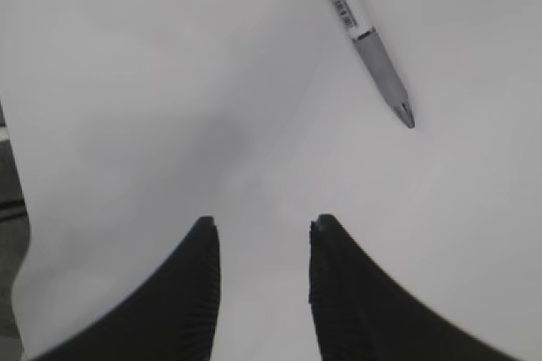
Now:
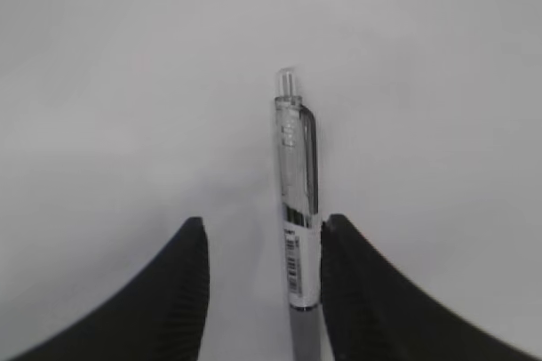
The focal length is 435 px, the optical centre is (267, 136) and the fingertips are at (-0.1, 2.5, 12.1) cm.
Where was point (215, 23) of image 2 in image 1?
out of view
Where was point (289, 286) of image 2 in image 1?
[344, 24]
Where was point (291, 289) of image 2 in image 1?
[347, 25]
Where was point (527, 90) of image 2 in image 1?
out of view
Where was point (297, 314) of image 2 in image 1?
[359, 43]
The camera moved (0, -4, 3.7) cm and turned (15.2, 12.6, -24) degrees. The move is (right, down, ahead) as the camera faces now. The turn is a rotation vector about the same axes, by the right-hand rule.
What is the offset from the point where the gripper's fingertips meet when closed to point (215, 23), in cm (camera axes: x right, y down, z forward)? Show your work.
Match in image 1: out of view, so can't triangulate
Depth ≈ 18.2 cm
Right of the camera = (x - centre x) · depth / focal length = (215 - 267) · 18.2 / 435 = -2.2 cm
Down from the camera = (y - centre y) · depth / focal length = (23 - 136) · 18.2 / 435 = -4.7 cm
From the fingertips = (right, down, depth) - fingertips = (-2.2, -4.7, 18.2) - (-0.1, 2.5, 12.1) = (-2.1, -7.2, 6.1) cm
Between the fingers? no
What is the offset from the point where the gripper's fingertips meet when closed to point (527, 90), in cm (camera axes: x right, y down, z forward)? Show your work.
Match in image 1: out of view, so can't triangulate
Depth ≈ 18.8 cm
Right of the camera = (x - centre x) · depth / focal length = (527 - 267) · 18.8 / 435 = 11.2 cm
Down from the camera = (y - centre y) · depth / focal length = (90 - 136) · 18.8 / 435 = -2.0 cm
From the fingertips = (right, down, depth) - fingertips = (11.2, -2.0, 18.8) - (-0.1, 2.5, 12.1) = (11.3, -4.5, 6.7) cm
Between the fingers? no
